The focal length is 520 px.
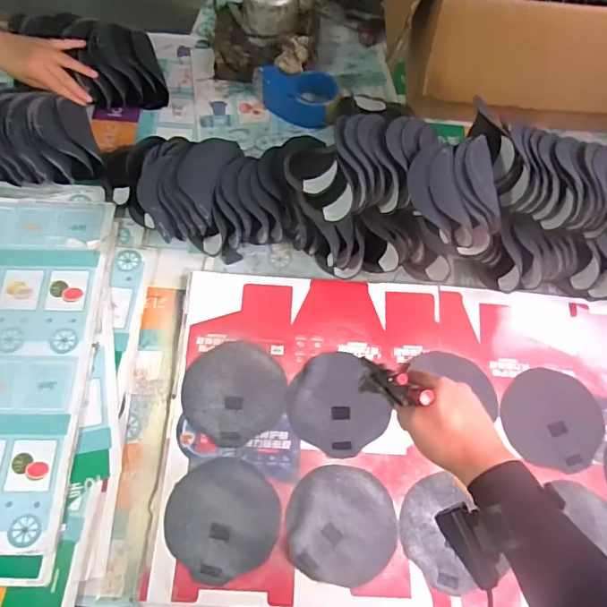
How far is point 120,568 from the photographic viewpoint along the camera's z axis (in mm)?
668

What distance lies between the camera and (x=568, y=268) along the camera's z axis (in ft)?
2.637

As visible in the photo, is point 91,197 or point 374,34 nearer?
point 91,197

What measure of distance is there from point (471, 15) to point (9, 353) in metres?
0.852

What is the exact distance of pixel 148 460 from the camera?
2.359 ft

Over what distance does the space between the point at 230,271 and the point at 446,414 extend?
462mm

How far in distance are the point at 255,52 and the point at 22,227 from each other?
550 mm

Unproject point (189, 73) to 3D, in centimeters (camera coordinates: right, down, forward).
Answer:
(-23.0, -46.2, 104.1)

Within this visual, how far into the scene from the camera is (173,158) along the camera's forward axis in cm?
81.1

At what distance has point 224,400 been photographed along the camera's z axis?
754 millimetres

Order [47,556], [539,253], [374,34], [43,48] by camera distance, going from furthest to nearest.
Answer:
[374,34], [43,48], [539,253], [47,556]

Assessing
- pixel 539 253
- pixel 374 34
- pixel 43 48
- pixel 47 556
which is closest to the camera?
pixel 47 556

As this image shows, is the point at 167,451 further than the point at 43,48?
No

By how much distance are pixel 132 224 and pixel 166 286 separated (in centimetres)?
13.5

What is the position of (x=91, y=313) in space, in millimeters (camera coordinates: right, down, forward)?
(-326, 16, 797)

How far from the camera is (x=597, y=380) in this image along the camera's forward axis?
0.807 meters

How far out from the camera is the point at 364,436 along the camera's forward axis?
741mm

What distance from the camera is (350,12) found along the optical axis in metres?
1.121

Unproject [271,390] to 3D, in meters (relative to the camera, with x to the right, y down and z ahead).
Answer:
(-0.047, 0.128, 0.760)

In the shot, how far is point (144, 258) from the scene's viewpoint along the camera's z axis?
847 mm

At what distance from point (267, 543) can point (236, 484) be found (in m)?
0.085

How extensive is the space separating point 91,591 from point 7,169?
65.0 cm

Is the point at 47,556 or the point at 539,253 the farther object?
the point at 539,253
